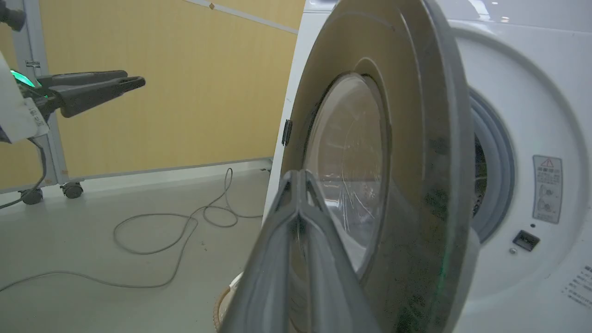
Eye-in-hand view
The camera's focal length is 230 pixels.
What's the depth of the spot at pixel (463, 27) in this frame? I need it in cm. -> 29.0 centimeters
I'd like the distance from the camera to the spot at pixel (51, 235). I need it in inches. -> 27.7 inches
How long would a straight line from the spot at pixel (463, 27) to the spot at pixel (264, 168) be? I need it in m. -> 1.210 meters
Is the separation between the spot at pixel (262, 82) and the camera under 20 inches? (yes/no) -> no
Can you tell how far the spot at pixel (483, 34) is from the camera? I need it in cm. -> 28.0 centimeters
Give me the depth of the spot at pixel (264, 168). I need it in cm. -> 141.1 centimeters
